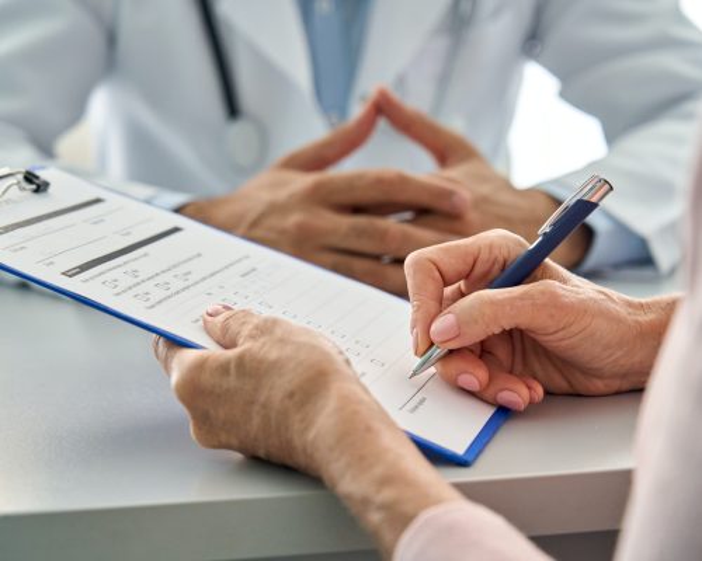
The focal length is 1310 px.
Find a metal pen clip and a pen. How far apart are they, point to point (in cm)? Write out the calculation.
Metal pen clip: pixel (581, 194), depth ≈ 64.5 cm
Pen: pixel (539, 247), depth ≈ 64.8 cm
Gap in the image plane ≈ 3.3 cm
Depth gap = 64.8 - 64.5 = 0.3 cm
Straight-line distance = √(gap in the image plane² + depth gap²) = √(3.3² + 0.3²) = 3.3 cm
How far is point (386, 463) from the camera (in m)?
0.538
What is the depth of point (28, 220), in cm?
67.3
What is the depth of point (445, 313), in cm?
62.7
